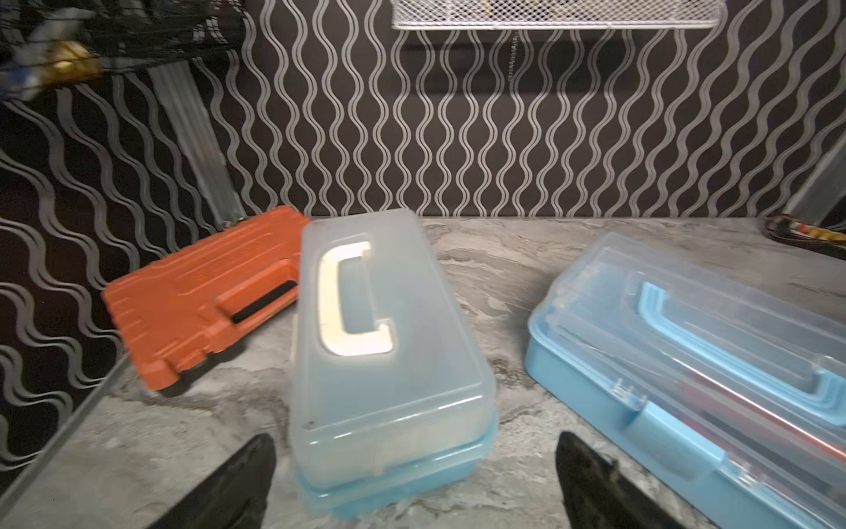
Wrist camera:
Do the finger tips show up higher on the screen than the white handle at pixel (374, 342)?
no
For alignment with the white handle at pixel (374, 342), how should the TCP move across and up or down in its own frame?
3.4 centimetres to the left / 8.1 centimetres down
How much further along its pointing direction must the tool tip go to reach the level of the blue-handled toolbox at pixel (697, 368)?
11.3 centimetres
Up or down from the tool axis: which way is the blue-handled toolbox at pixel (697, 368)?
down
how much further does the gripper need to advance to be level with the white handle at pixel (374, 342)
11.9 centimetres
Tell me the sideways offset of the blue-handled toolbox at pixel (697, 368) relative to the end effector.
23.0 centimetres to the right
